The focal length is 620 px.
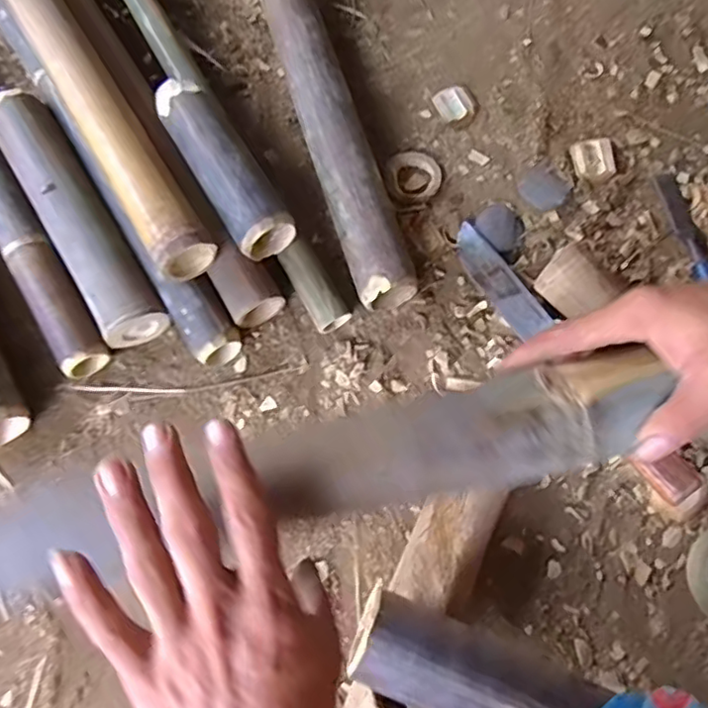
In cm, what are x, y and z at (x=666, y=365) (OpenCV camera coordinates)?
(16.4, 0.6, 31.8)

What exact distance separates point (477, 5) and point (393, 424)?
66.4 centimetres

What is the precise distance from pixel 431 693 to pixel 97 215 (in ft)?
1.817

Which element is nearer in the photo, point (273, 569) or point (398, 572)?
point (273, 569)

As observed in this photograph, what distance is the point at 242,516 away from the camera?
278 millimetres

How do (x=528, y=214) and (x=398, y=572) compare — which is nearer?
(x=398, y=572)

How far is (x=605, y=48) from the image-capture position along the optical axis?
73.6 centimetres

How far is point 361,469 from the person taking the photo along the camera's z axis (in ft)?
1.067

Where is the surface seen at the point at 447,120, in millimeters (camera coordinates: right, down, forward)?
(110, -277, 719)

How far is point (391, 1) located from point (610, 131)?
325 millimetres

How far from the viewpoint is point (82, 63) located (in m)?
0.657

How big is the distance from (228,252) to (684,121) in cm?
55.4

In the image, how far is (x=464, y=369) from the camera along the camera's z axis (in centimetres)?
63.9

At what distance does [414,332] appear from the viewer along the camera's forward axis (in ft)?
2.142

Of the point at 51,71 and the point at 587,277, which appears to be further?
the point at 51,71

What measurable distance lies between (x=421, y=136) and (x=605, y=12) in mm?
283

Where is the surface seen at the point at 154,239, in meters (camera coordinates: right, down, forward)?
(-0.192, -0.111, 0.599)

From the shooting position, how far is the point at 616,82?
72.5cm

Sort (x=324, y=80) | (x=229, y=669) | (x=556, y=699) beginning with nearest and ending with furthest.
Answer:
(x=229, y=669)
(x=556, y=699)
(x=324, y=80)

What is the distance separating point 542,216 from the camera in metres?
0.684

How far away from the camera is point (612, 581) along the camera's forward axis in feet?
1.902

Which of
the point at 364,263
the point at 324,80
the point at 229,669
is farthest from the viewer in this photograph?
the point at 324,80

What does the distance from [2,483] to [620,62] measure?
833mm
